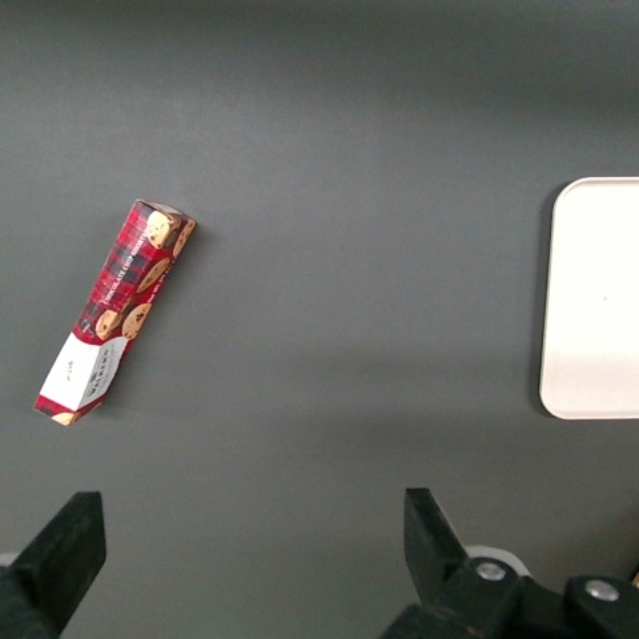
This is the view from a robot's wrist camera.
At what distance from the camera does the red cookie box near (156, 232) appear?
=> approximately 17.5 in
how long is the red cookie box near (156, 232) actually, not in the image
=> approximately 8.8 in
